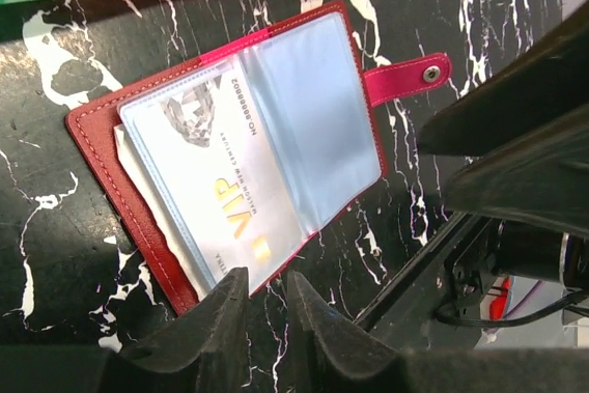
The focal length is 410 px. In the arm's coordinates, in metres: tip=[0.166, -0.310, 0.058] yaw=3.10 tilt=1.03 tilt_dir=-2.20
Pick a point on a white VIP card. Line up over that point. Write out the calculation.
White VIP card: pixel (217, 175)
Spot straight below the gripper: (202, 265)
Offset right in the image ≈ -0.001 m
Offset up in the image ≈ 0.038 m
Image right, in the arm's axes = (cos(yaw), sin(yaw)) = (cos(3.10), sin(3.10)) = (-0.999, 0.042)
Image up, in the arm's axes = (-sin(yaw), cos(yaw)) = (-0.042, -0.999)
Move = offset right × image right + offset up × image up = -0.001 × (-0.999, 0.042) + 0.038 × (-0.042, -0.999) = (-0.001, -0.038) m
Target = tip + move = (0.166, -0.310) + (-0.001, -0.038) = (0.165, -0.348) m
Distance to move = √((-0.001)² + (-0.038)²) = 0.038 m
Lined up already (within 0.02 m)? 0.038 ≥ 0.02, so no
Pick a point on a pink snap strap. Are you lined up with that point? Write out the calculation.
Pink snap strap: pixel (409, 79)
Spot straight below the gripper: (202, 265)
Offset right in the image ≈ 0.129 m
Offset up in the image ≈ 0.100 m
Image right, in the arm's axes = (cos(yaw), sin(yaw)) = (cos(3.10), sin(3.10)) = (-0.999, 0.042)
Image up, in the arm's axes = (-sin(yaw), cos(yaw)) = (-0.042, -0.999)
Move = offset right × image right + offset up × image up = 0.129 × (-0.999, 0.042) + 0.100 × (-0.042, -0.999) = (-0.133, -0.094) m
Target = tip + move = (0.166, -0.310) + (-0.133, -0.094) = (0.033, -0.404) m
Distance to move = √((-0.133)² + (-0.094)²) = 0.163 m
Lined up (within 0.02 m)? 0.163 ≥ 0.02, so no
